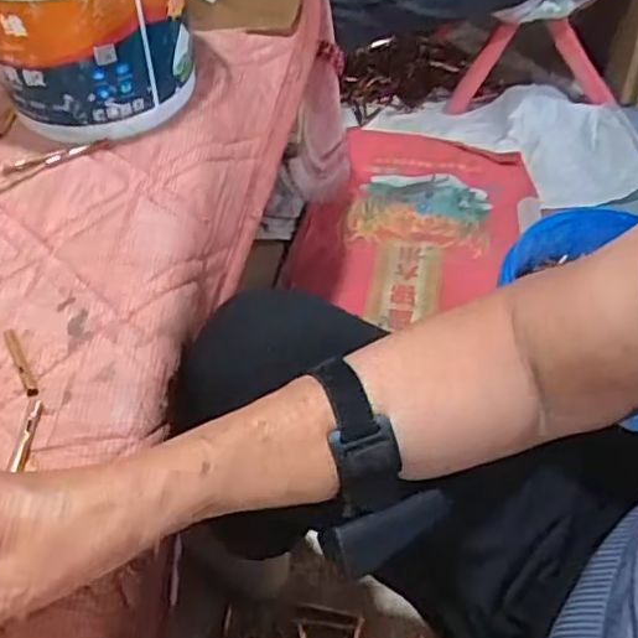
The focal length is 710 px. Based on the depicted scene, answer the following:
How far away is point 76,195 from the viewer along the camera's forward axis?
58.3 centimetres

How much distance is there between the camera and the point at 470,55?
158.7 centimetres

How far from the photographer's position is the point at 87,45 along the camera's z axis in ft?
1.801

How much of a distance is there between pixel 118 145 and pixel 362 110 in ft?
3.160

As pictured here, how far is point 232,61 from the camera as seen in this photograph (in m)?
0.714

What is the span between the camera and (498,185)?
4.365 ft

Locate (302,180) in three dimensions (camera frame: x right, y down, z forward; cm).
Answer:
(-2.6, -21.9, 109.8)

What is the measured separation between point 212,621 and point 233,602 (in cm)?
3.1

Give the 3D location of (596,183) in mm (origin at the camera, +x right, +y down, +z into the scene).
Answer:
(522, -256, 1332)

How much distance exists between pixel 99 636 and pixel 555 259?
0.742m

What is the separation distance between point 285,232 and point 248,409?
2.830ft

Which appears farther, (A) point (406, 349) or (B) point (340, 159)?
(B) point (340, 159)

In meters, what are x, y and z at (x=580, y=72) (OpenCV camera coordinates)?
(0.612, -0.579, 1.638)

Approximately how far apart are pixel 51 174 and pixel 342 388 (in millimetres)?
355

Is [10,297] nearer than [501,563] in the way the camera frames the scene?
No

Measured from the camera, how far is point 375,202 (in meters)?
1.275

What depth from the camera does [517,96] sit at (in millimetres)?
1535

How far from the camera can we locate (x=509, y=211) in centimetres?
129.7

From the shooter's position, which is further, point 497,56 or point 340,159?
point 497,56

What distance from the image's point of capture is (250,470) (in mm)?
367

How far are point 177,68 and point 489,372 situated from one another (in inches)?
15.97

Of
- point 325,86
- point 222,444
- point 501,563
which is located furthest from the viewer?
point 325,86

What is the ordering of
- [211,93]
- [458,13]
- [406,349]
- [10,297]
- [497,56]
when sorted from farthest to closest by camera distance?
[497,56] → [458,13] → [211,93] → [10,297] → [406,349]
